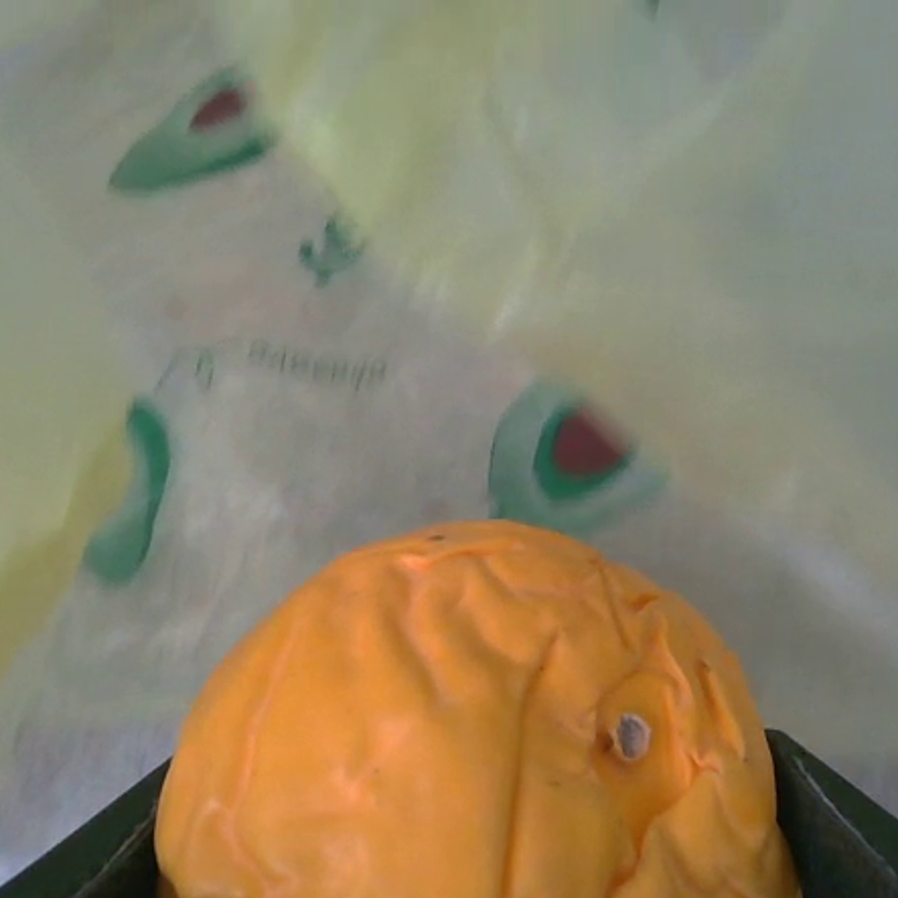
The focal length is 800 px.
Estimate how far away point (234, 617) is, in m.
0.155
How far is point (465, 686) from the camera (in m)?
0.071
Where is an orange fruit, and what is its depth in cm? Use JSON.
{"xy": [477, 793], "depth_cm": 6.5}
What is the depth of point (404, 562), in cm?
8.3
